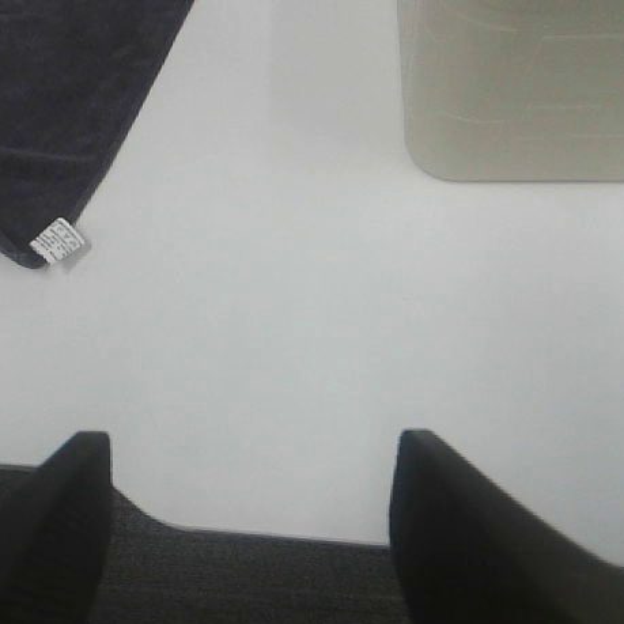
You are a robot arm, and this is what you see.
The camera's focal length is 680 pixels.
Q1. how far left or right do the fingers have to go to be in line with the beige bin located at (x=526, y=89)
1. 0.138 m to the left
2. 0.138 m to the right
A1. 2

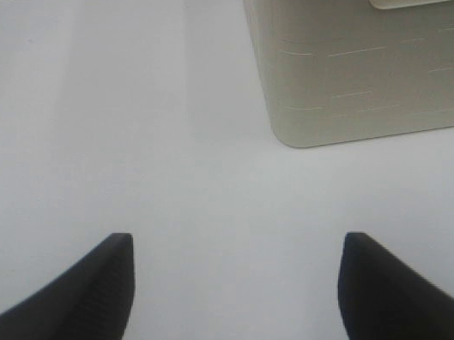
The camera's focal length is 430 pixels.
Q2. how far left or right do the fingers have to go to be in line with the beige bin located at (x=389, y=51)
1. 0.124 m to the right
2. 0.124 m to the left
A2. 1

